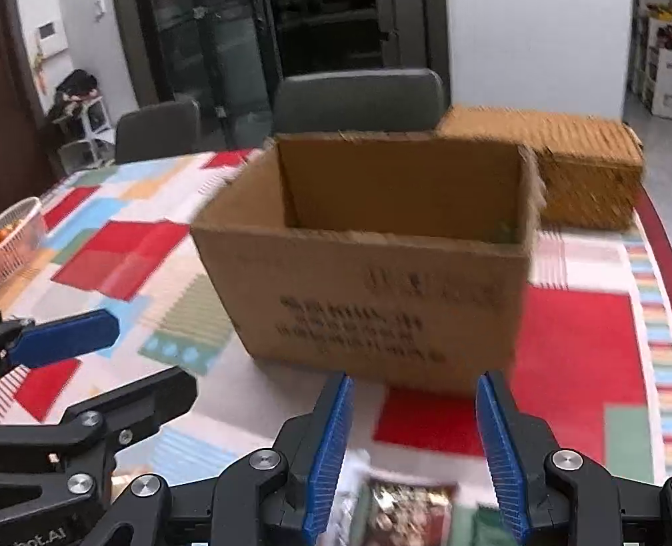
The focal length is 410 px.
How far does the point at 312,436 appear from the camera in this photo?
0.09 m

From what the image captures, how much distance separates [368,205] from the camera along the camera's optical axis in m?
0.38

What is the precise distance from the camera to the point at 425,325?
0.25 m

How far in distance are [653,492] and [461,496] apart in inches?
8.24

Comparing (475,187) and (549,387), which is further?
(475,187)

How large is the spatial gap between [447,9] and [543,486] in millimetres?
1377

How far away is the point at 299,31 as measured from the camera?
3.10m

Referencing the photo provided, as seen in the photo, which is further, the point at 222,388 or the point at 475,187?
the point at 222,388

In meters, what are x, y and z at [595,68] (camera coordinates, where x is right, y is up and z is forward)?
(0.796, 0.671, 1.003)

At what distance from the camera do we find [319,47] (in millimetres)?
3135

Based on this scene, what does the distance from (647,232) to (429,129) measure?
44.9 cm

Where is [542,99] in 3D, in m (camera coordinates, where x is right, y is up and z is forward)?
(0.663, 0.586, 1.153)

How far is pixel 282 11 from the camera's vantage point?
317.0 cm

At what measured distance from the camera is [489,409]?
0.320 feet

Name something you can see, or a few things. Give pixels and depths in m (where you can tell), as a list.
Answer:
- wicker chest (583, 174): 0.383 m
- silvery packet (333, 537)

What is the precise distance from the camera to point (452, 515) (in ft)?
0.72

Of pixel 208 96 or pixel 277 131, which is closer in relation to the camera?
pixel 277 131

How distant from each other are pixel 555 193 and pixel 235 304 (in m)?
0.36
